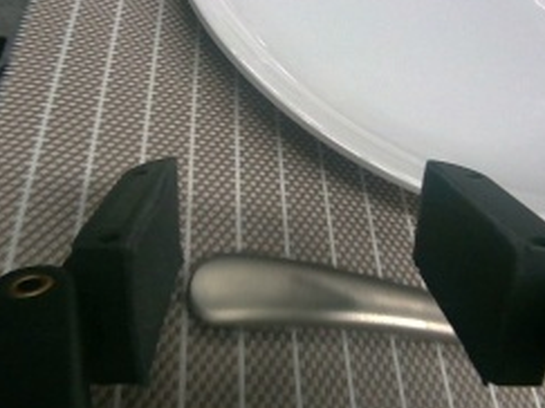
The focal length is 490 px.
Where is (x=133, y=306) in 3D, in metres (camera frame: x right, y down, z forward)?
(-0.020, 0.015, 0.070)

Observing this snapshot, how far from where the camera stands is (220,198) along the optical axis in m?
0.128

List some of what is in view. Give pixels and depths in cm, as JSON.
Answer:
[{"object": "knife handle", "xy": [308, 297], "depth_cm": 11.8}, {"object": "white plate", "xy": [409, 36], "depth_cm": 19.0}, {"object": "striped mat", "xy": [117, 81], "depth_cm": 13.7}]

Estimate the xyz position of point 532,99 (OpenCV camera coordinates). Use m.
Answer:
(0.101, -0.041, 0.190)

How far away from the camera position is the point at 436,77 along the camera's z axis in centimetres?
18.1

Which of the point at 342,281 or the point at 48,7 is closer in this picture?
the point at 342,281

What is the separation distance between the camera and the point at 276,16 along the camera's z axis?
0.556ft

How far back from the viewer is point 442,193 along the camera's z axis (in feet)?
0.297

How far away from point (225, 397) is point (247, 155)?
0.211 feet

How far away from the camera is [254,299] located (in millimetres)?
114

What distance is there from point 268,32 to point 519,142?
0.096 m

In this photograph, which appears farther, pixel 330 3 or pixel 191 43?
pixel 330 3

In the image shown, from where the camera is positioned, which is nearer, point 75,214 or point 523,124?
point 75,214

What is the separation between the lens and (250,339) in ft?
0.366

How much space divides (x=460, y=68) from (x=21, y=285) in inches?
6.89

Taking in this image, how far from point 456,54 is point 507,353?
0.147m

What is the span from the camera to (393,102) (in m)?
0.167

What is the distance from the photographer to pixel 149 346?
0.252 ft
